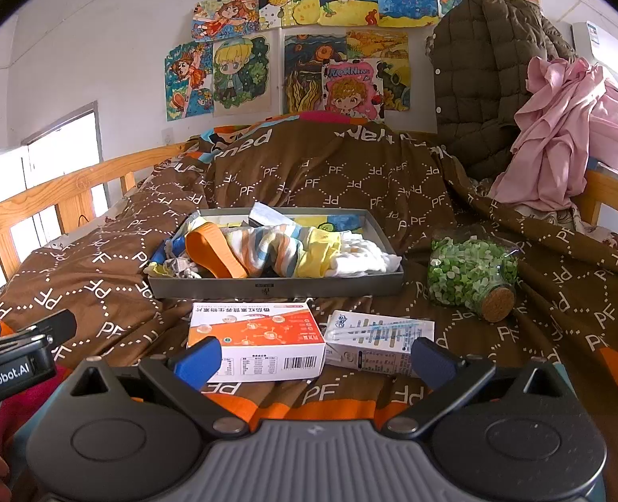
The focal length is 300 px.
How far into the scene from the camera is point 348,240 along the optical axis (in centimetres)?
41.8

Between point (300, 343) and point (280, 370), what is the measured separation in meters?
0.034

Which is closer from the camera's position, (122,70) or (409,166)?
(409,166)

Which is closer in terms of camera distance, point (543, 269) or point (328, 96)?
point (543, 269)

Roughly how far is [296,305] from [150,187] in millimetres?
571

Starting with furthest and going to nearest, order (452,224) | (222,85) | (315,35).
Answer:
(222,85)
(315,35)
(452,224)

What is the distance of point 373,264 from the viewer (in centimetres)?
36.0

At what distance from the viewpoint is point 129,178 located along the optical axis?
731mm

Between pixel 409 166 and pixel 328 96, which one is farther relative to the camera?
pixel 328 96

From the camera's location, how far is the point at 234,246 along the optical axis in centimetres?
40.2

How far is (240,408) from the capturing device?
225mm

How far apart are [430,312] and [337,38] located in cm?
116.1

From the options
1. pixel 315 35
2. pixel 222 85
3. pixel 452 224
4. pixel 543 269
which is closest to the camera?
pixel 543 269

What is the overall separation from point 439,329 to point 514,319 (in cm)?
10.8

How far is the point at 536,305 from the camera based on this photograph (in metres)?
0.283

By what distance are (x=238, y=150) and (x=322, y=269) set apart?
57.1 centimetres

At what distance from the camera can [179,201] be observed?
1.965 feet

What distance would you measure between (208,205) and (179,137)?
0.797 m

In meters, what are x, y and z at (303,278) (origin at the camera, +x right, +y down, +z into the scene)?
(-0.007, 0.034, 0.367)

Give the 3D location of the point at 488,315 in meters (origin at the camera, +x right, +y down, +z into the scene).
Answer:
(0.208, 0.072, 0.292)

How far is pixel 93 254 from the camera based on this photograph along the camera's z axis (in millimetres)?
345

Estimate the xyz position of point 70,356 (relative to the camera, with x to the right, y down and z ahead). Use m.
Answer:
(-0.262, 0.110, 0.229)

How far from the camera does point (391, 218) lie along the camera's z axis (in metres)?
0.553
